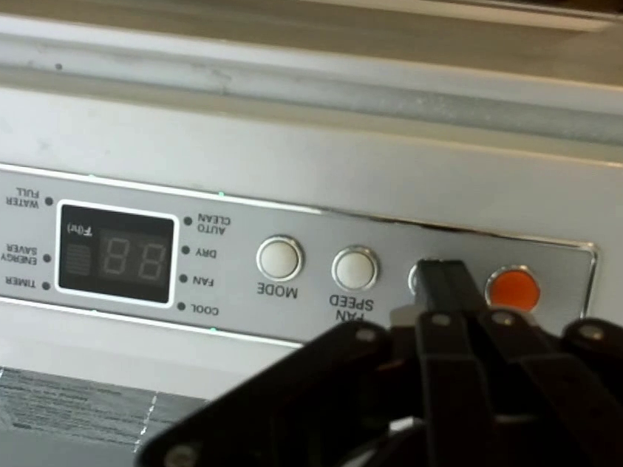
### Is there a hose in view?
No.

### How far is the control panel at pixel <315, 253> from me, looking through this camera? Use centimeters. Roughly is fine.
~18 centimetres.

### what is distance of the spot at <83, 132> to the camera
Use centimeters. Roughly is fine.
~19 centimetres.

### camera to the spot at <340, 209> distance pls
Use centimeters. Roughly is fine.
~18 centimetres.

